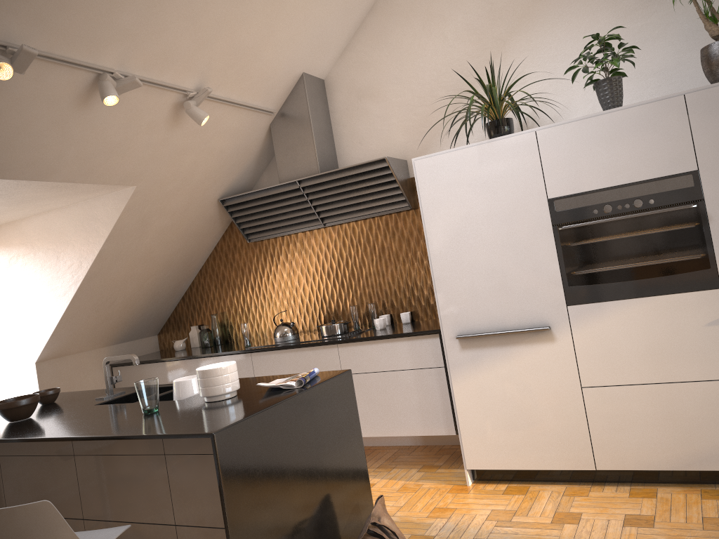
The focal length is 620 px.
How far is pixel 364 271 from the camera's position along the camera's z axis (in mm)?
4866

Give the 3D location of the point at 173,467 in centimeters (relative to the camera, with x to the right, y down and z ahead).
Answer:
(-81, 97, 270)

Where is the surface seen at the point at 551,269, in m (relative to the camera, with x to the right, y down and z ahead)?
(1.06, 0.14, 3.44)

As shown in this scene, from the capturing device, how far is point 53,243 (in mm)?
4649

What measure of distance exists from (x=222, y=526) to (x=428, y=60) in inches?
133

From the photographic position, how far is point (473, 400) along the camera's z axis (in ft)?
12.1

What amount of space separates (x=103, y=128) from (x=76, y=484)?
6.43 feet

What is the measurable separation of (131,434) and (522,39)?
136 inches

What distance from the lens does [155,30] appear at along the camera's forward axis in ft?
11.3

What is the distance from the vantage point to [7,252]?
4.91 metres

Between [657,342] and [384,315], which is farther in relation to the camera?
[384,315]

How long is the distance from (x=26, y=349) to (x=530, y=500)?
152 inches

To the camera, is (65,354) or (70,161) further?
(65,354)

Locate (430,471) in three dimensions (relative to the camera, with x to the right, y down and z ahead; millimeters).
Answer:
(467, 1501, 4078)

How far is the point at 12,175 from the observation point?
3431mm

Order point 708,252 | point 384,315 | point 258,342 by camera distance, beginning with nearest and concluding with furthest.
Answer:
point 708,252 < point 384,315 < point 258,342

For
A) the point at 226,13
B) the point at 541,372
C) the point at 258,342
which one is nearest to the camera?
the point at 541,372

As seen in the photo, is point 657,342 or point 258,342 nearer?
point 657,342

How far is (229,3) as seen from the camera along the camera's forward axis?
3695 millimetres

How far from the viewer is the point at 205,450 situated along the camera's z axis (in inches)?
103

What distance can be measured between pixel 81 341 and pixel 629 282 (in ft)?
13.6

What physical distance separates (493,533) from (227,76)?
3.15m

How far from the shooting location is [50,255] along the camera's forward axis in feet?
15.3
